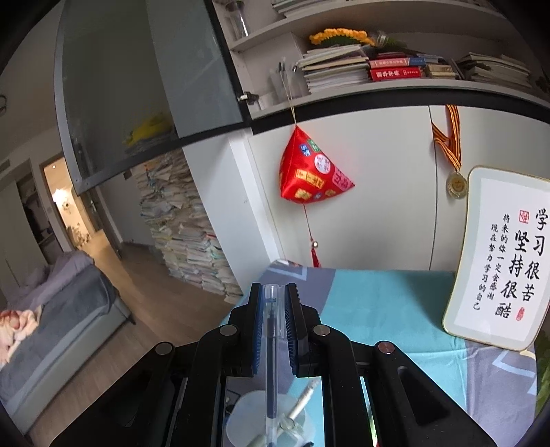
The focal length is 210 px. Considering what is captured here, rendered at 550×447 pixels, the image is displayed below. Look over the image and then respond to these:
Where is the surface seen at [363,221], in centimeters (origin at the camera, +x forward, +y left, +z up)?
(55.9, -25.3, 3.8)

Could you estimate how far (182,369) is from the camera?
6.2cm

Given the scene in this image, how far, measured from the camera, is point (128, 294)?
1.554 meters

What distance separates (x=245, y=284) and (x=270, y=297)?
2.711ft

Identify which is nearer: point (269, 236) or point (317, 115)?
point (317, 115)

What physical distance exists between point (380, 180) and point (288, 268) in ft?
1.047

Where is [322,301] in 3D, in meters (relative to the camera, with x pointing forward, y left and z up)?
(0.368, -0.089, -0.122)

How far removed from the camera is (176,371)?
0.061 meters

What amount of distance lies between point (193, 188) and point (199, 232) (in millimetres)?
270

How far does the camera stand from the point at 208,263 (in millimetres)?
1159

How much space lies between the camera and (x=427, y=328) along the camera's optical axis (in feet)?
0.773

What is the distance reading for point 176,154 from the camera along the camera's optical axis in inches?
32.96

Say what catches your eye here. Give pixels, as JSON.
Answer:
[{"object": "clear blue-ink pen", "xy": [272, 350]}]

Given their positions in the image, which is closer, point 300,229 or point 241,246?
point 300,229

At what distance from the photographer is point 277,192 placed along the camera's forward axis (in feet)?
2.141

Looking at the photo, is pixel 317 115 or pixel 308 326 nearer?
pixel 308 326

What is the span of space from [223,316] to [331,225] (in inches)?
32.51

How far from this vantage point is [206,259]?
3.778ft
